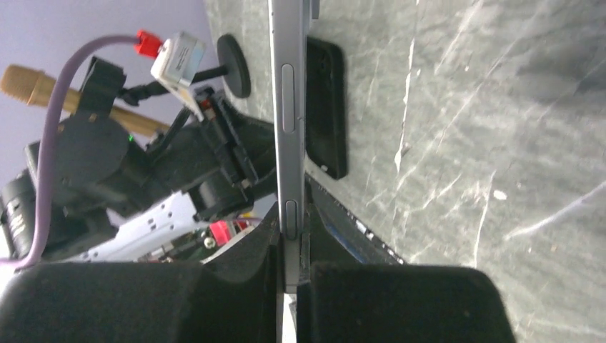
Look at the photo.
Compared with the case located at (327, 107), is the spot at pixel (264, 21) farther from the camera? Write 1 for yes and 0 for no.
1
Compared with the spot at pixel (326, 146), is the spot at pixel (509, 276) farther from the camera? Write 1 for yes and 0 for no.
0
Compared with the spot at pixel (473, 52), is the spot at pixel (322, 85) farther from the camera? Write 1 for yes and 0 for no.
1
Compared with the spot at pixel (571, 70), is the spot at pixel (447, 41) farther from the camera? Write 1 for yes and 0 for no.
1
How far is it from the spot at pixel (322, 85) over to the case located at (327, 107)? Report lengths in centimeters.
2.3
